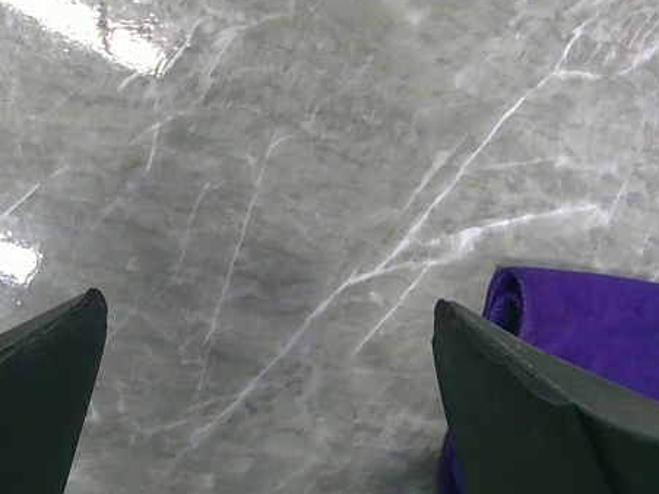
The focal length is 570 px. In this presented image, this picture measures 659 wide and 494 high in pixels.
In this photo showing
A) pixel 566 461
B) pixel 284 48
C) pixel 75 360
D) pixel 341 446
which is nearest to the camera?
pixel 566 461

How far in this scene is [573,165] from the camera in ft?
1.010

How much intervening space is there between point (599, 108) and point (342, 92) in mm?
145

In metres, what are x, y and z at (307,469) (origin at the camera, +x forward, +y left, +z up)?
(0.288, 0.011, -0.112)

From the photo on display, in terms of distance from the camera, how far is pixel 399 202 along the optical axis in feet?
0.901

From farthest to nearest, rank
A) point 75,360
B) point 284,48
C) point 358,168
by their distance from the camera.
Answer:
1. point 358,168
2. point 284,48
3. point 75,360

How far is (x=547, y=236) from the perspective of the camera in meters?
0.311

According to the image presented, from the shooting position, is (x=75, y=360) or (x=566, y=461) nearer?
(x=566, y=461)

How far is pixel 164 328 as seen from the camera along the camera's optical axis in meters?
0.246

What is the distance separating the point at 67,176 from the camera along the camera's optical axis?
21.9 cm

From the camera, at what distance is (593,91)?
0.992ft

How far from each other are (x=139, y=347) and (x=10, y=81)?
0.119 m

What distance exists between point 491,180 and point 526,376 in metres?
0.208

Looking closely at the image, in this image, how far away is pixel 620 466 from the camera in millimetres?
68

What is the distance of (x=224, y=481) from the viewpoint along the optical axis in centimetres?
27.2

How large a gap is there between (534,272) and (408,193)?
7.7cm

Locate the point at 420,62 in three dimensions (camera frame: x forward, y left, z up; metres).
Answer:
(0.263, -0.041, 0.084)

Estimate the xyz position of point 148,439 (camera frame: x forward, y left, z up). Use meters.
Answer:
(0.254, 0.082, -0.087)

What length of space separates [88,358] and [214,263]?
4.57 inches

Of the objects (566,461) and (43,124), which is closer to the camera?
(566,461)

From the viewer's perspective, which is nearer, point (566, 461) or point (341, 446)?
point (566, 461)

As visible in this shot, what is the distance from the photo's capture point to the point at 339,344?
27.9cm

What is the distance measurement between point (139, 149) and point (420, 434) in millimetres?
204
